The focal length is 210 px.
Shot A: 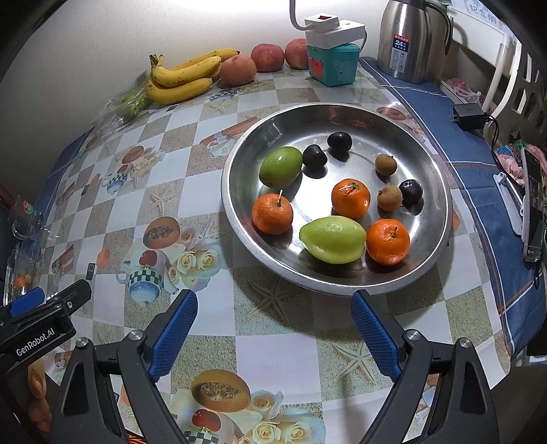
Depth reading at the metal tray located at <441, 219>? 15.3 centimetres
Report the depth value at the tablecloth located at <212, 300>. 17.9 centimetres
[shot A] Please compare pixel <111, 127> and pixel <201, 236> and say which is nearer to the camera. pixel <201, 236>
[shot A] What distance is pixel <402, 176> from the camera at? 20.7 centimetres
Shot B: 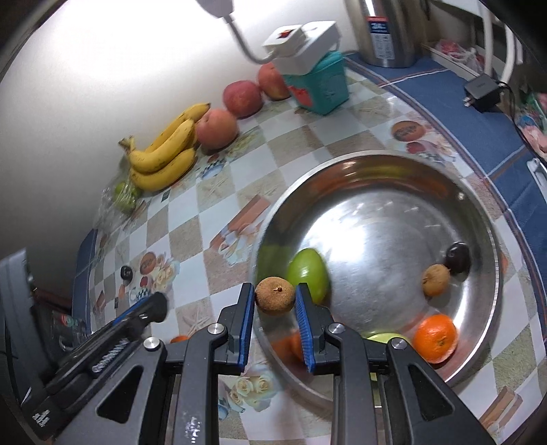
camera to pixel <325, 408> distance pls 14.2 centimetres
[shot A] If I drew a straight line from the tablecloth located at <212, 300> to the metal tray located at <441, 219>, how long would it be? 23.2 centimetres
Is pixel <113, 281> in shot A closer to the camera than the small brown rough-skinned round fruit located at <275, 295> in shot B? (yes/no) no
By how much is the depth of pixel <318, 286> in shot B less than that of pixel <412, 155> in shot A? 3.2 centimetres
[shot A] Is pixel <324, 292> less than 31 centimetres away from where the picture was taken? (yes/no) yes
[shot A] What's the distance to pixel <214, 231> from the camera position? 20.8 centimetres
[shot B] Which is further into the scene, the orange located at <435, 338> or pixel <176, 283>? pixel <176, 283>
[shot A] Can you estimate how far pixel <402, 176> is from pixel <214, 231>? 22.4 centimetres
